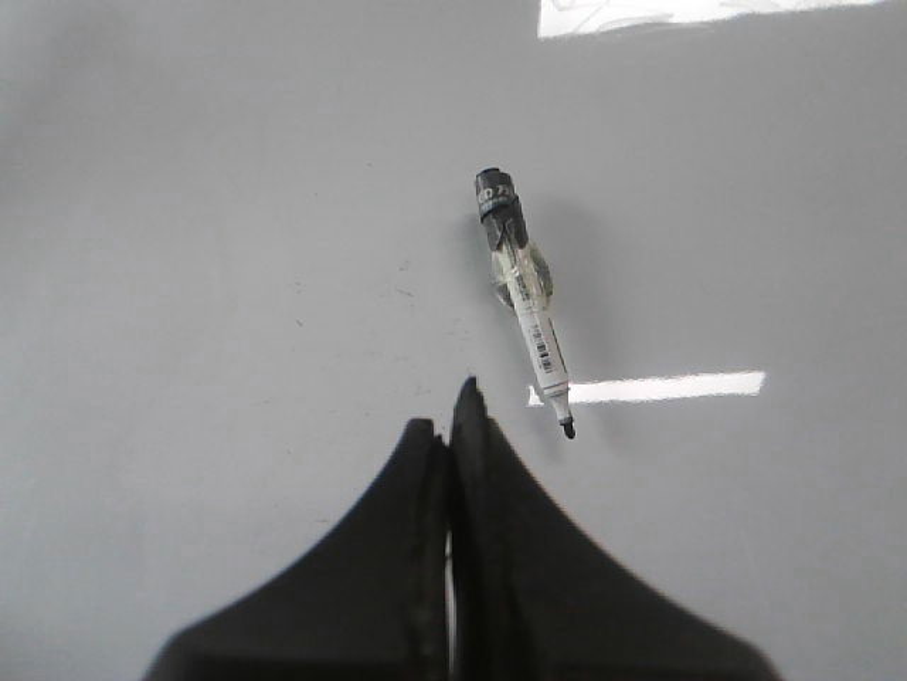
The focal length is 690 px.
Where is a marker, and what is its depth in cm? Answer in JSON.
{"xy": [517, 263], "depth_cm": 33.9}
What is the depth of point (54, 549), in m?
0.345
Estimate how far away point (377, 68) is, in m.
0.389
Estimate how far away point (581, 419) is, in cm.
35.0
